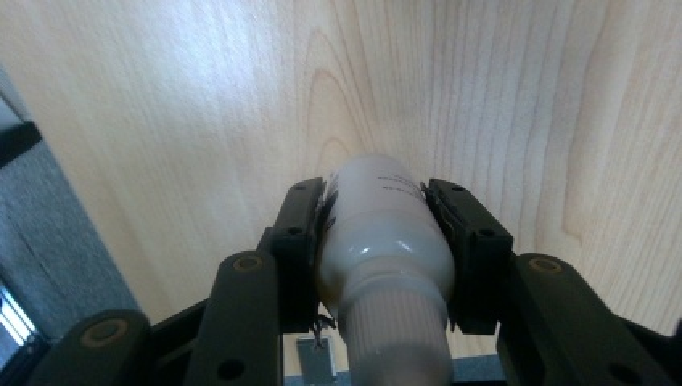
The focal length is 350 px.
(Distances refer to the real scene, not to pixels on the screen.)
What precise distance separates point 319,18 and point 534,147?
0.379 feet

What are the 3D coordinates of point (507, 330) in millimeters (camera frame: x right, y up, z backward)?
(34, -28, -71)

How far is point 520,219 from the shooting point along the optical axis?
18.8cm

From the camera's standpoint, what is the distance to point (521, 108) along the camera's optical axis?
15.7 cm

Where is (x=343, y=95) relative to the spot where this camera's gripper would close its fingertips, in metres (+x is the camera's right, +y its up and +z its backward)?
(-0.008, 0.049, -0.040)

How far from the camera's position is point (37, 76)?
5.69 inches

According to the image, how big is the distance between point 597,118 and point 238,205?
176 millimetres

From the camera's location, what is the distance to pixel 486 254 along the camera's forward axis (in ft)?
0.24

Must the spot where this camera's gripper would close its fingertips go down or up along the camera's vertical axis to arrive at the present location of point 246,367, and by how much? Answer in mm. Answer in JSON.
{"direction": "down", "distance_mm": 18}

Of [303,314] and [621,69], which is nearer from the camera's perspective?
[303,314]

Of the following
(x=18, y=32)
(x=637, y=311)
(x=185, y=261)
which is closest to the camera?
(x=18, y=32)

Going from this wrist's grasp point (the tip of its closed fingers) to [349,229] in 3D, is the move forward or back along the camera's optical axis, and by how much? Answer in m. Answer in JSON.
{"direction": "back", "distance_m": 0.037}

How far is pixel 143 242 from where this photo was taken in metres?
0.19

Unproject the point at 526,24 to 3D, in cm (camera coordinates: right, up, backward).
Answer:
(7.5, 6.8, -14.0)

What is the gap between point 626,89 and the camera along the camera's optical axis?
0.506 ft

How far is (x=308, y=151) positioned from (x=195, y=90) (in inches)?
2.17

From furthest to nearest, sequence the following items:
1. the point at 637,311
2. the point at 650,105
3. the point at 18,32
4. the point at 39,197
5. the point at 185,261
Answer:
the point at 39,197 > the point at 637,311 > the point at 185,261 > the point at 650,105 > the point at 18,32

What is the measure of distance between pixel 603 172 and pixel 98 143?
24.5cm

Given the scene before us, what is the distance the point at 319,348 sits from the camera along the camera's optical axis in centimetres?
23.1

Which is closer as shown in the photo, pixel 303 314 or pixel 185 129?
pixel 303 314

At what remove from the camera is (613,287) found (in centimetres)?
21.5

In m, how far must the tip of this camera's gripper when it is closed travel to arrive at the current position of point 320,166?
0.06

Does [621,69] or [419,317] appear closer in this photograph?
[419,317]

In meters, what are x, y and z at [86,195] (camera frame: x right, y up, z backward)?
(-0.126, -0.001, -0.173)

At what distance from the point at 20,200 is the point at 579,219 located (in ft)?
3.45

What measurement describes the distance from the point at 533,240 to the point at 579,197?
0.108 feet

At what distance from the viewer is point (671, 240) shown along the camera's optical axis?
7.78 inches
